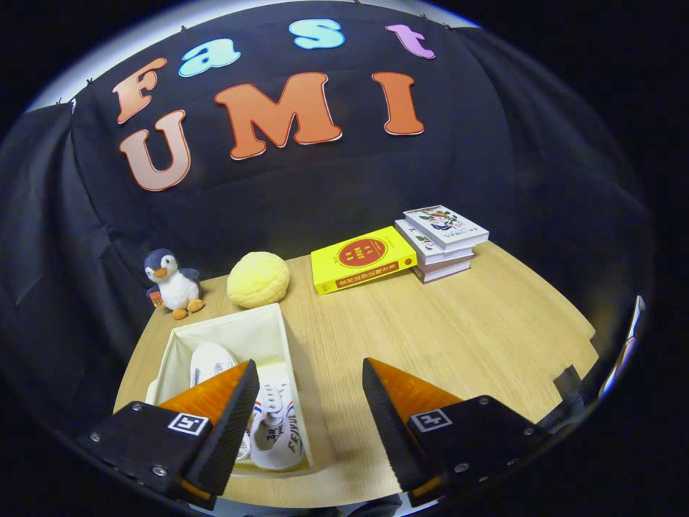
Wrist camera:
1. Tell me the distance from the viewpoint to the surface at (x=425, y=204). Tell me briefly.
I'd estimate 0.807 m.
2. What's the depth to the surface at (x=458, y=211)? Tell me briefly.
Maybe 0.848 m.
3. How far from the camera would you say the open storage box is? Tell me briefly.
Estimated at 0.315 m.
